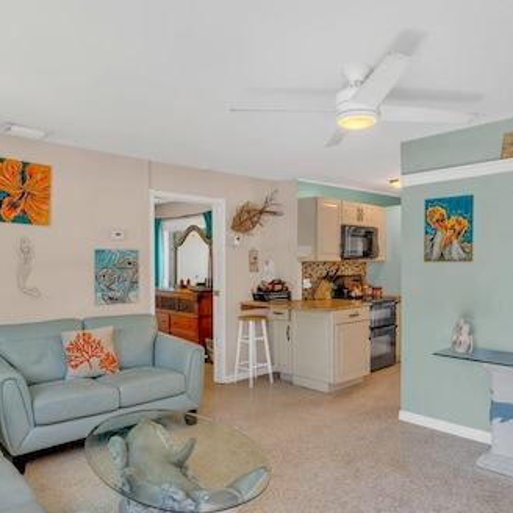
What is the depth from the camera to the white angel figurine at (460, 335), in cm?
338.1
